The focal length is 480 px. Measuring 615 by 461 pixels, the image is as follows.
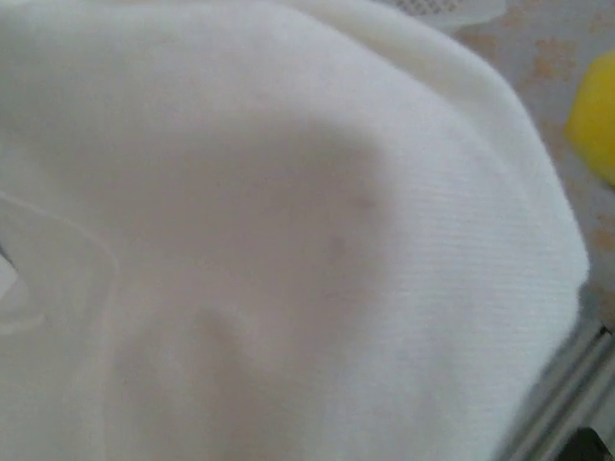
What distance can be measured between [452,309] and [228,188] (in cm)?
5.3

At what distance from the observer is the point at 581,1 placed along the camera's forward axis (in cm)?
55.2

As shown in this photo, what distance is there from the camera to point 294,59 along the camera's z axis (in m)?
0.10

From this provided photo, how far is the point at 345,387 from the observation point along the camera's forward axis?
0.09 meters

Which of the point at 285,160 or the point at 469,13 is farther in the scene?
the point at 469,13

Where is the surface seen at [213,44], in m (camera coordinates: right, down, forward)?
(-0.020, -0.040, 0.102)

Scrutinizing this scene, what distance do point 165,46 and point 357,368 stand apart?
8.0 cm

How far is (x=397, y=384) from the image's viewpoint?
9.0cm

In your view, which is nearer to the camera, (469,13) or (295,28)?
(295,28)

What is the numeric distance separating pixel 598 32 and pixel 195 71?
591 mm

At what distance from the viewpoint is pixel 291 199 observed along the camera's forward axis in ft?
0.33

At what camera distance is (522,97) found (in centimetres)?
62.3

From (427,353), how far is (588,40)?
0.60 meters

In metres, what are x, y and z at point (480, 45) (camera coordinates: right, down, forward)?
(0.222, -0.239, 0.639)

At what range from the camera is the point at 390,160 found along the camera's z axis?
93 millimetres

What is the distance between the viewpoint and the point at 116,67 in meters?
0.11

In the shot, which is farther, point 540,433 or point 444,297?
point 540,433
